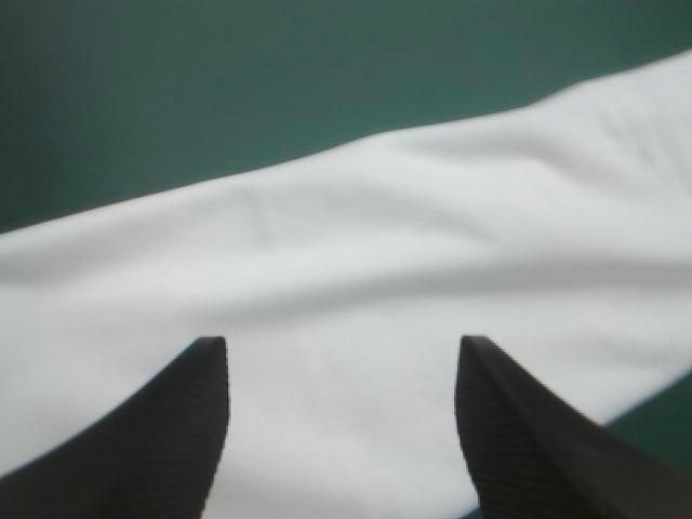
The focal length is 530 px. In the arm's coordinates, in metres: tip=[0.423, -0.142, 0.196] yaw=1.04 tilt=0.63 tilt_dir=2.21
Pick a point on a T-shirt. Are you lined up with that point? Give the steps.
T-shirt: at (357, 271)
Going straight down, the gripper lands at: (272, 363)
Error right in the picture ≈ 0.039 m
Error up in the picture ≈ 0.039 m
Picture right, in the arm's axes = (cos(yaw), sin(yaw)) = (cos(1.04), sin(1.04)) = (0.506, 0.862)
Picture up, in the arm's axes = (-sin(yaw), cos(yaw)) = (-0.862, 0.506)
Move = error right * picture right + error up * picture up = 0.039 * (0.506, 0.862) + 0.039 * (-0.862, 0.506) = (-0.014, 0.053) m
New position = tip + move = (0.423, -0.142) + (-0.014, 0.053) = (0.409, -0.089) m
Distance to move = sqrt((-0.014)^2 + 0.053^2) = 0.055 m
Lined up (within 0.02 m)? 0.055 >= 0.02, so no
